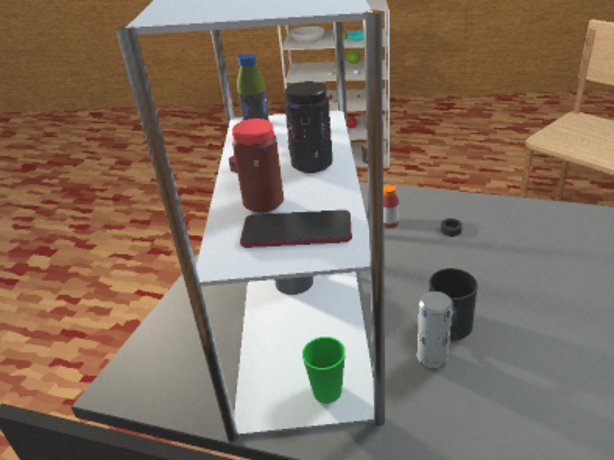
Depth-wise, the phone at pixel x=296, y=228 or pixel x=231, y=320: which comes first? Between the phone at pixel x=296, y=228 and pixel x=231, y=320, the one more in the foreground is the phone at pixel x=296, y=228.
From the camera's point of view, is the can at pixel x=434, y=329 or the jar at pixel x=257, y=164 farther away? Given the jar at pixel x=257, y=164 and the can at pixel x=434, y=329, the farther one from the lens is the can.
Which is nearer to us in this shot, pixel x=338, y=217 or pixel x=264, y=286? Of pixel x=338, y=217 and pixel x=264, y=286, nearest the camera position is pixel x=338, y=217.
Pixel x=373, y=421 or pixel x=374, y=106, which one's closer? Comparing pixel x=374, y=106 with pixel x=373, y=421, the nearer to the camera is pixel x=374, y=106.
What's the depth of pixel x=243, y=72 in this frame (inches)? Judging by eye, pixel x=243, y=72 is 36.8 in from the camera.
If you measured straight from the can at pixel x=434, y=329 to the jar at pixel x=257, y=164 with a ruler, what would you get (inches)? Between the can at pixel x=434, y=329 and the jar at pixel x=257, y=164, the distance is 15.2 in.
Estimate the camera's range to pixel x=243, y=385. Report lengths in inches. The camera sees pixel x=243, y=385 at a depth of 35.9 in.
